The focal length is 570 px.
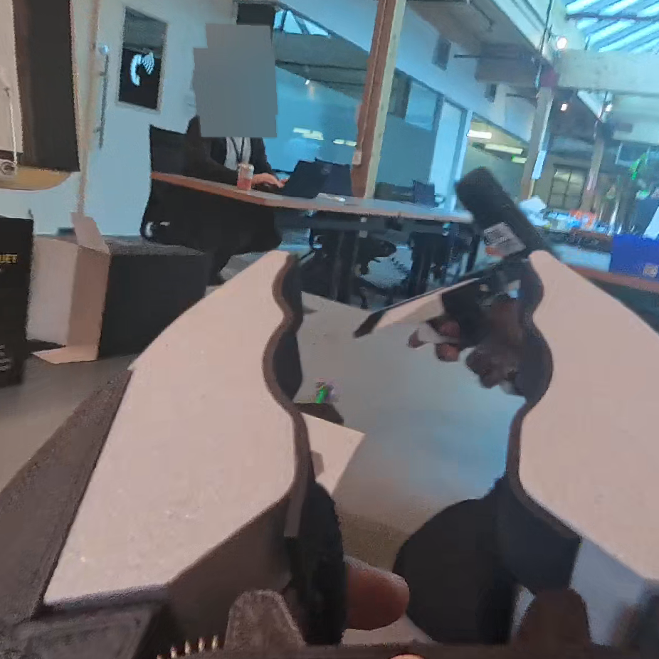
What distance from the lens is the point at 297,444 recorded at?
0.266ft

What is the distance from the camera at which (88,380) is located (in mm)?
525

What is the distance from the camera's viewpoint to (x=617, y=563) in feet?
0.199

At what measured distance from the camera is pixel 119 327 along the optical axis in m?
0.577

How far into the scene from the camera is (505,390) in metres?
0.647

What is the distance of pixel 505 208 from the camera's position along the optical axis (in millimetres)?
457

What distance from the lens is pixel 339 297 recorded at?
12.816 feet

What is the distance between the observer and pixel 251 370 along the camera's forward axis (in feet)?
0.309
